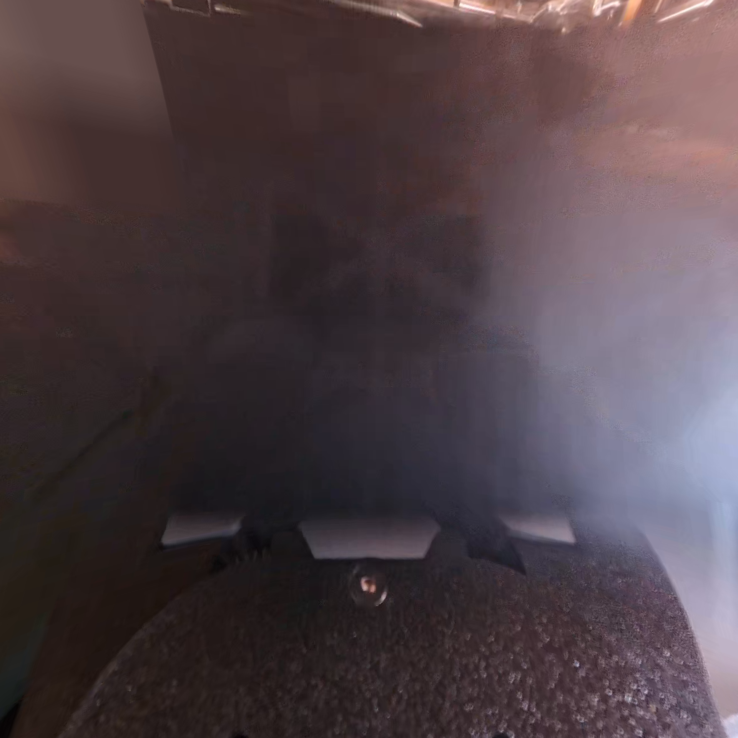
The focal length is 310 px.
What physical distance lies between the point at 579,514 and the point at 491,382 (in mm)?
34

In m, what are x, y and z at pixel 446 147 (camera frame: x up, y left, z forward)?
(0.096, -0.033, 0.133)

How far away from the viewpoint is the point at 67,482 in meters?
0.18

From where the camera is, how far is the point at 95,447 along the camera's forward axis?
20.6cm

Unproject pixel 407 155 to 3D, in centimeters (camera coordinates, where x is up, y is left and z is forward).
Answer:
(6.7, -1.2, 9.7)

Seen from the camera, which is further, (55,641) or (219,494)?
(219,494)

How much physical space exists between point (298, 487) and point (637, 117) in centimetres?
18.9

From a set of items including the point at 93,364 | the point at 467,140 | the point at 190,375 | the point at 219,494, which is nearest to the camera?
the point at 219,494

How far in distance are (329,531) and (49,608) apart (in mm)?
189

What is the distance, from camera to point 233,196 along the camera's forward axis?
0.10m

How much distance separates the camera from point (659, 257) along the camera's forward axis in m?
0.09

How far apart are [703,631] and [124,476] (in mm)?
341

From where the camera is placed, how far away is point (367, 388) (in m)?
0.08

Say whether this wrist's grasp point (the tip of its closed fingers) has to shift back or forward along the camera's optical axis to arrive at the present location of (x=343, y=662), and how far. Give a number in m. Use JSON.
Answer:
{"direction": "back", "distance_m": 0.102}

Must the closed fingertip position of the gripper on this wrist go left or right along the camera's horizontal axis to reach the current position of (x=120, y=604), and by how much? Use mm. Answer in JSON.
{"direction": "left", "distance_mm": 40}

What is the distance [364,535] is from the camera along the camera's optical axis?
7.4 cm

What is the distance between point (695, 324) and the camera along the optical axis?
0.312 feet

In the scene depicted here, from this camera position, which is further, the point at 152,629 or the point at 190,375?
the point at 190,375

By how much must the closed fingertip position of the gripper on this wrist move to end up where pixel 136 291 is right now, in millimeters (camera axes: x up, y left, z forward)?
(30, 115, 10)

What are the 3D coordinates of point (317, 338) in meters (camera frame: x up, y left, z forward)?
(0.006, 0.009, 0.057)

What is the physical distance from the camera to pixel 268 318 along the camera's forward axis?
5.7 centimetres

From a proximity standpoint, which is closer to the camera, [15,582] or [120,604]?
[120,604]

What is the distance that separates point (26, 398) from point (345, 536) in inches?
8.35

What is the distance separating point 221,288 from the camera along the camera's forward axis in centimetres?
11.0

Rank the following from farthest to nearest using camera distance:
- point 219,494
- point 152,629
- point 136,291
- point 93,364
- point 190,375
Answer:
point 93,364 > point 136,291 > point 190,375 > point 219,494 > point 152,629

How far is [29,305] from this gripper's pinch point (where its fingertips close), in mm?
164

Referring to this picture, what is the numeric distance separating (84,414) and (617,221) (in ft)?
0.96
